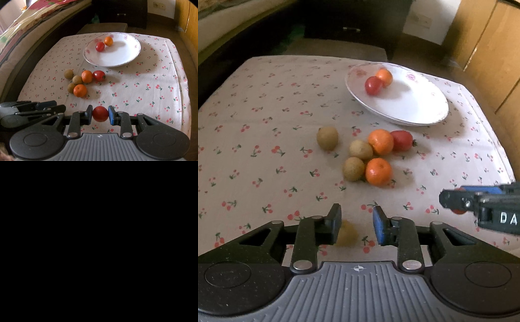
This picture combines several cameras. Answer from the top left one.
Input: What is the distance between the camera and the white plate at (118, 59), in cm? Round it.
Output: About 27 centimetres
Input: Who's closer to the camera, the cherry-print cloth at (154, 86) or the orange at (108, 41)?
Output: The cherry-print cloth
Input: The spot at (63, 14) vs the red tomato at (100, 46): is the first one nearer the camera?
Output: No
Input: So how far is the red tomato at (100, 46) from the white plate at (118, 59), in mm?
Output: About 78 millimetres
